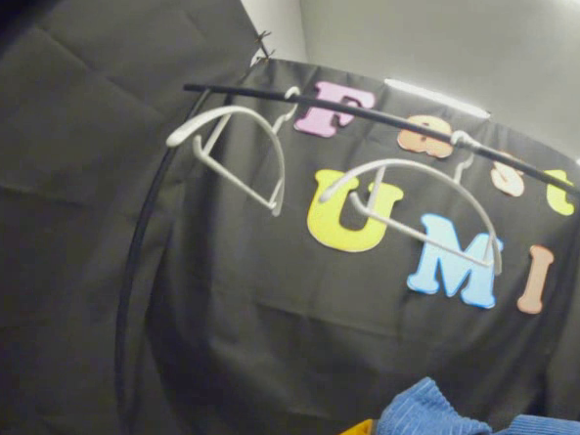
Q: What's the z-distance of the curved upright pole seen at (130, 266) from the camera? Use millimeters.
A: 543
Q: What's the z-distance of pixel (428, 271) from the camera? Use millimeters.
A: 914
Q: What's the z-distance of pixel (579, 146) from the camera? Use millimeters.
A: 1949
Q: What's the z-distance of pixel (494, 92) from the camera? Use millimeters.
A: 2124
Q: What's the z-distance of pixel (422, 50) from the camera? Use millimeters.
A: 2108
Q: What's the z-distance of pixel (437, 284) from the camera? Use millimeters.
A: 900
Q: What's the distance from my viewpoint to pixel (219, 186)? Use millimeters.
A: 1152
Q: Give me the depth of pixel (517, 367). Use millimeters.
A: 766
